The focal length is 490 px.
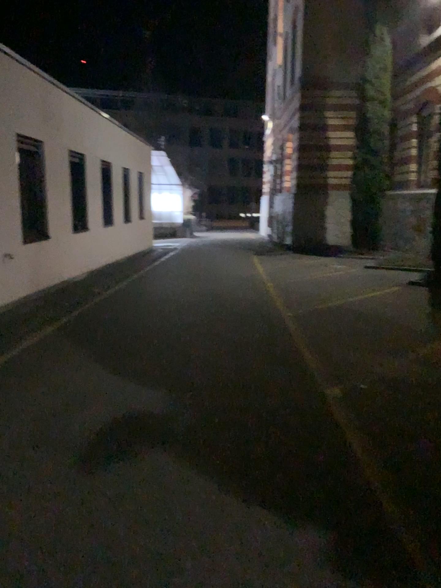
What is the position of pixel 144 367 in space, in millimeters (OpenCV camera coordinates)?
(-759, 810, 4977)

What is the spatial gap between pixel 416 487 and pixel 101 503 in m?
1.73

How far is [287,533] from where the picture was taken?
2.36 meters

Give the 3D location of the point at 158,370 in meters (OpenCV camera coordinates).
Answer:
(-0.61, 0.82, 4.91)

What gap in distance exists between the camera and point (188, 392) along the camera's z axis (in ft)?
14.1

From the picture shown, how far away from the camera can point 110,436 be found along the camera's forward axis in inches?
135

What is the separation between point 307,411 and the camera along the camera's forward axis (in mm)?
3840

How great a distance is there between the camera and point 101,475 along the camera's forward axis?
9.49 feet

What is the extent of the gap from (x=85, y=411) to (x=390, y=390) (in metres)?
2.59

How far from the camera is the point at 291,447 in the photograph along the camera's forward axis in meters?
3.24

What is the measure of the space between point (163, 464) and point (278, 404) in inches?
50.6

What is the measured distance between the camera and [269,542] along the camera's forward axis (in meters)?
2.29

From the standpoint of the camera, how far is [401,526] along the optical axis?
241cm

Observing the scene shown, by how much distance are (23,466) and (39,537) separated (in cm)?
80

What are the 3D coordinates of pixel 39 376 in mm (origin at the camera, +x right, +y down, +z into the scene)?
(-1765, 872, 4801)

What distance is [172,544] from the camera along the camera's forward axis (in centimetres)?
227
